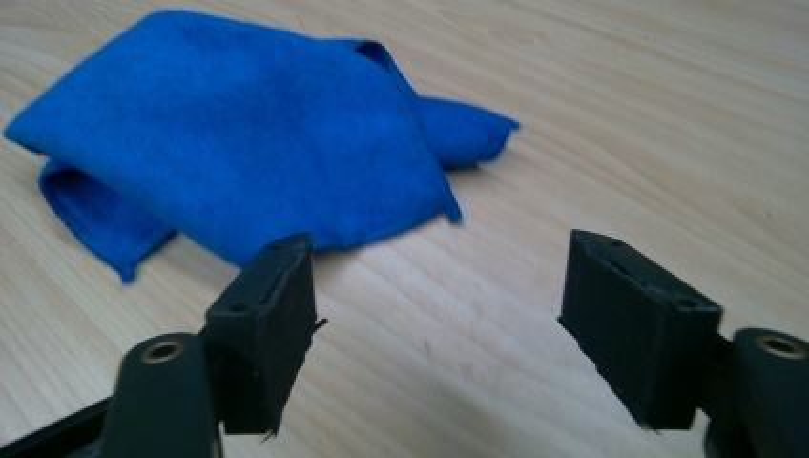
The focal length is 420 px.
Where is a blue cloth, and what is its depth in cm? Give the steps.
Position in the image: (233, 132)
Edges: (50, 158), (460, 103)
Apparent span = sqrt((460 - 50)^2 + (158 - 103)^2) = 414 px
Real span ≈ 17.2 cm
Distance = focal length * real span / apparent span = 420 * 17.2 / 414 = 17.4 cm
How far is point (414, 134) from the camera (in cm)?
17.8
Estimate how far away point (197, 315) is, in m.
0.152
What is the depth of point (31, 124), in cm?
16.3
